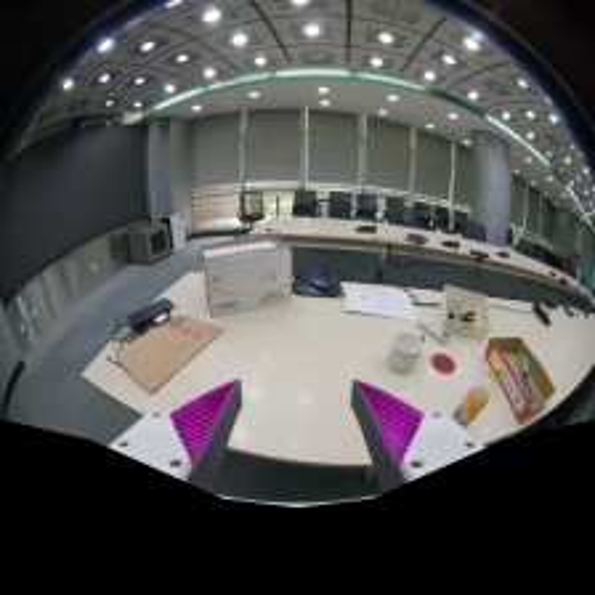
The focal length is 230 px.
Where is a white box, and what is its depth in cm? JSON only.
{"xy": [245, 274], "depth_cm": 78.9}
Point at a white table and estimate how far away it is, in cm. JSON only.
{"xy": [293, 359], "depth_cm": 64.0}
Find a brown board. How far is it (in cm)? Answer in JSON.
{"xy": [166, 349], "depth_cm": 63.6}
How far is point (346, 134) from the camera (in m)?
4.30
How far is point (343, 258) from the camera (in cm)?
319.4
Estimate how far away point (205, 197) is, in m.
4.93
